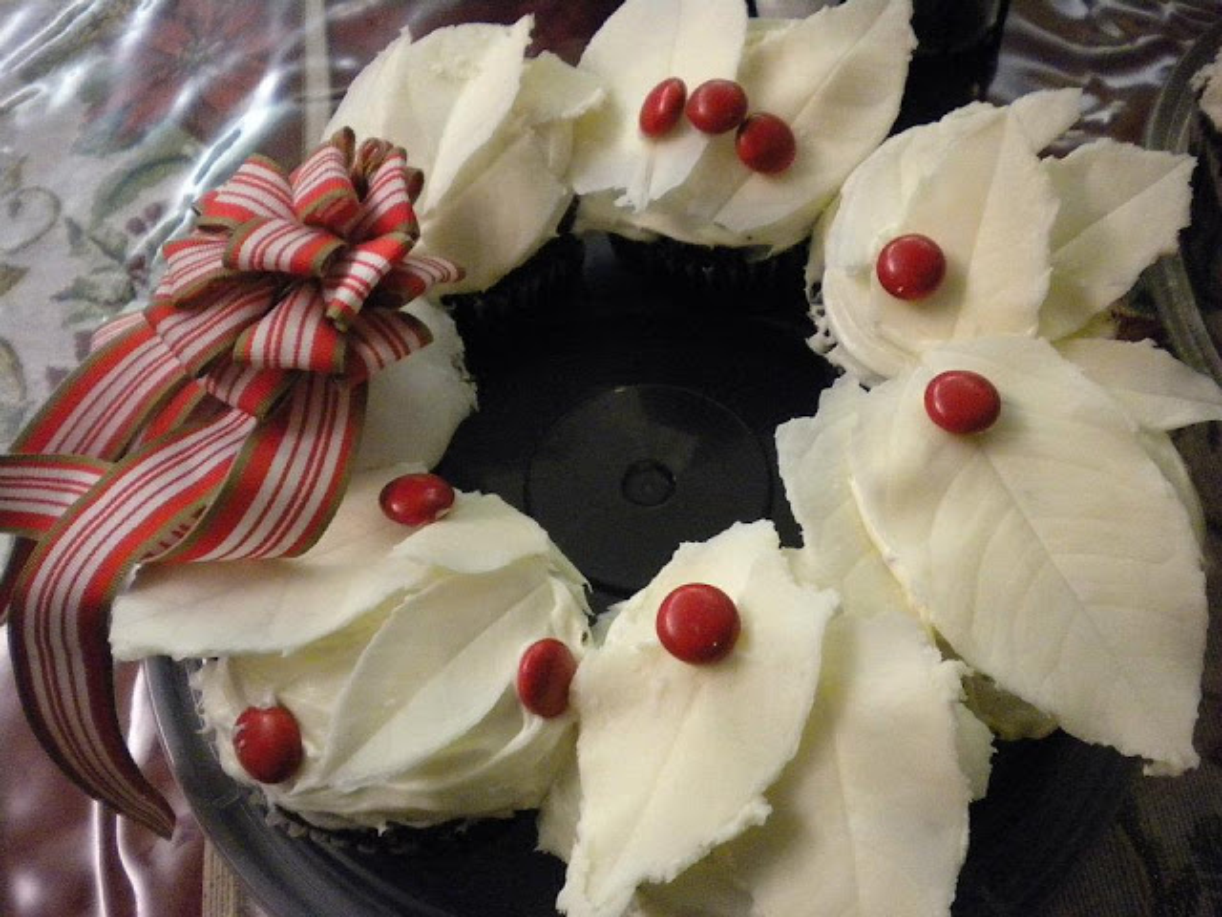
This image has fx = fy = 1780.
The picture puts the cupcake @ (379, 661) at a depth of 286 mm.
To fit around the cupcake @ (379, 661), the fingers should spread 76 mm.
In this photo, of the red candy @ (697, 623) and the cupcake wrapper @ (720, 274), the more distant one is the cupcake wrapper.
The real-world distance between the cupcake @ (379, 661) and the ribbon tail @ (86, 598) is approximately 51 mm.
